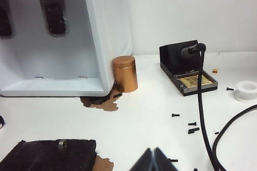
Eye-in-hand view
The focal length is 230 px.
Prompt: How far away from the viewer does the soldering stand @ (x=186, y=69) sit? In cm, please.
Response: Roughly 51.5 centimeters from the viewpoint.

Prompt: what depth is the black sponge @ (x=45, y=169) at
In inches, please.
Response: Roughly 10.7 inches.

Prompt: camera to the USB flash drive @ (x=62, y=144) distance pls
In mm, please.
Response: 294 millimeters, roughly.

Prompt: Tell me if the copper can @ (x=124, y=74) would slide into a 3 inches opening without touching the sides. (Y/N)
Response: Y

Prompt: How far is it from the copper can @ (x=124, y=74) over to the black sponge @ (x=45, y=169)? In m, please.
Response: They're about 0.238 meters apart.

